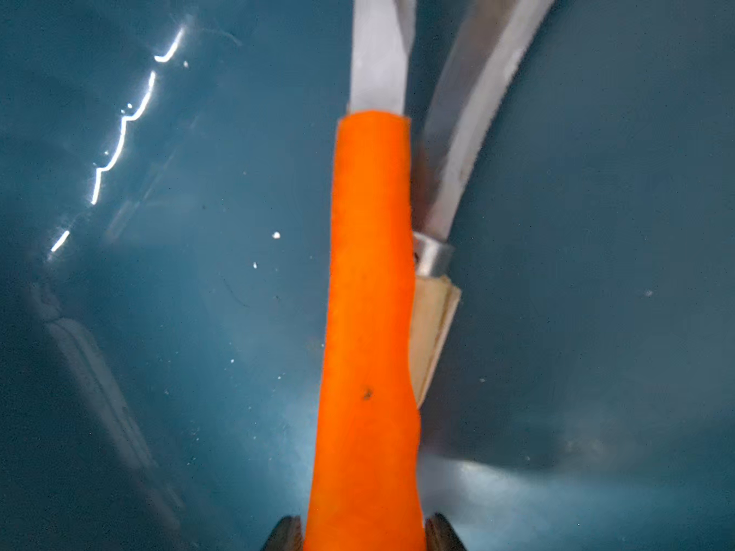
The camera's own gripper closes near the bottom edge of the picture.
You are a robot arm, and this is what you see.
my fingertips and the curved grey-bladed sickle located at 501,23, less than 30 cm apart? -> yes
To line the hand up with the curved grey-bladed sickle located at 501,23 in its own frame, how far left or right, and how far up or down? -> right: 2.7 cm, then up: 10.6 cm
